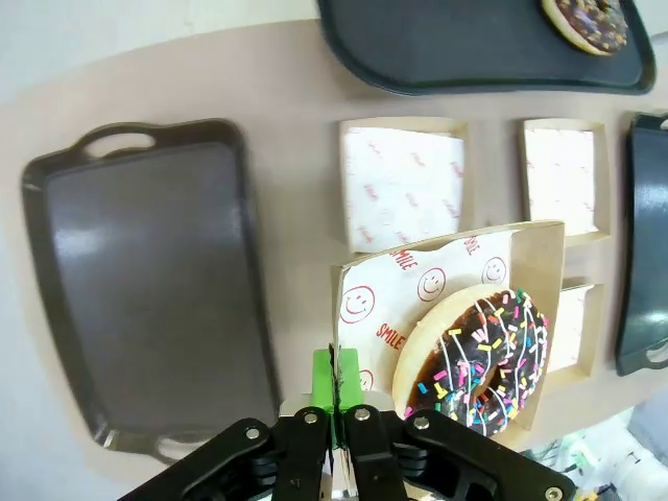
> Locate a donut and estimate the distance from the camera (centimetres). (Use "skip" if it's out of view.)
(481, 355), 16 centimetres
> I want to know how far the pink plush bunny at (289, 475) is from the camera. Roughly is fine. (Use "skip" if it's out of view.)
skip
